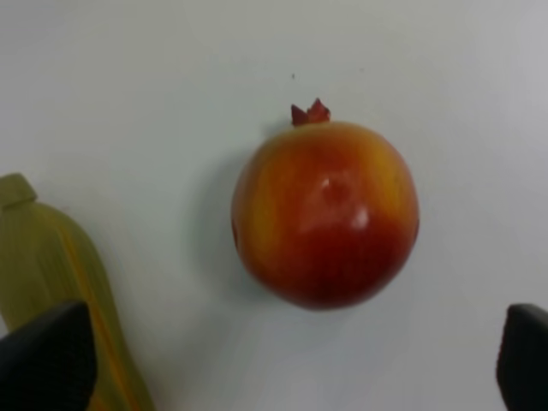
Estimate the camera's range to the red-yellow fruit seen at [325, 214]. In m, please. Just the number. 0.180
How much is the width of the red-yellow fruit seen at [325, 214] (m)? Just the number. 0.070
